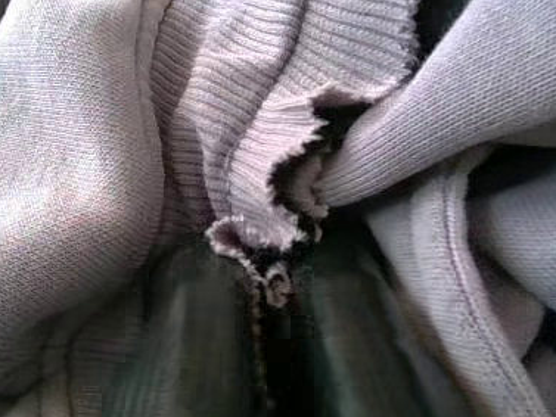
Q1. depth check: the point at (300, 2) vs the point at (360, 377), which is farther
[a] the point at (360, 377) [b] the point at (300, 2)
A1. [b] the point at (300, 2)

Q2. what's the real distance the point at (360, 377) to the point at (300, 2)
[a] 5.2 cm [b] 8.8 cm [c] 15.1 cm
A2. [a] 5.2 cm

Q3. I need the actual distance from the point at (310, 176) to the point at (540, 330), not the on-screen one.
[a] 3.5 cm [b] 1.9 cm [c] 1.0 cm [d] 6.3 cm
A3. [a] 3.5 cm

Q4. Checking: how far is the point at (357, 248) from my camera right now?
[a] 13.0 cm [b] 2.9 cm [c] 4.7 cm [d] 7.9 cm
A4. [d] 7.9 cm

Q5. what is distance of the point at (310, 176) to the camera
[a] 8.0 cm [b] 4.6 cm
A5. [a] 8.0 cm

